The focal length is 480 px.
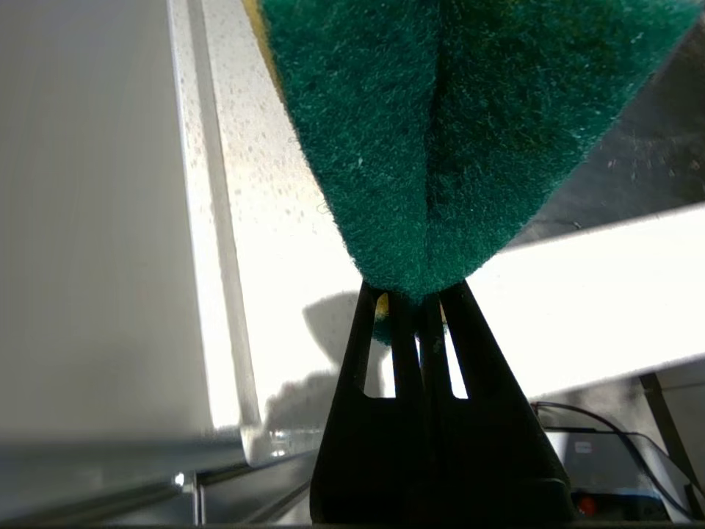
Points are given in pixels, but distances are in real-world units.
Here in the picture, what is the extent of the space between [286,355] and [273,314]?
0.030 m

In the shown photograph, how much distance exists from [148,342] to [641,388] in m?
1.188

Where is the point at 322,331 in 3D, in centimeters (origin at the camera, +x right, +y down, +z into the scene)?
(-2.0, 4.7, 33.3)

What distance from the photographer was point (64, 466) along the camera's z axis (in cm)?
21.8

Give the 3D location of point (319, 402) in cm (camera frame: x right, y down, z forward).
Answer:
(-2.1, 9.1, 31.7)

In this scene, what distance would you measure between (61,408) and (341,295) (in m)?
0.177

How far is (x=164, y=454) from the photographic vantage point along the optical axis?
0.279m

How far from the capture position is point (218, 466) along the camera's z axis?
12.82 inches

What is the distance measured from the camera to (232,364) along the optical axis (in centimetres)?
33.0

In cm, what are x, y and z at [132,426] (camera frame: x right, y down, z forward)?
(-11.8, 8.7, 26.0)

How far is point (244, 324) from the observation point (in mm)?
336

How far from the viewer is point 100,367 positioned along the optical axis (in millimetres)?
255

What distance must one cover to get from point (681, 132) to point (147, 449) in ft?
2.235

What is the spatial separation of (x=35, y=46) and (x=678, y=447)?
4.266 feet

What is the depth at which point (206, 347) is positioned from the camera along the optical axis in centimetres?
33.6

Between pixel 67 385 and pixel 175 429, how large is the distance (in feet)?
0.251

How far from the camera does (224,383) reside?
1.070ft

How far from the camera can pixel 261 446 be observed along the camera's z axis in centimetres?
31.0
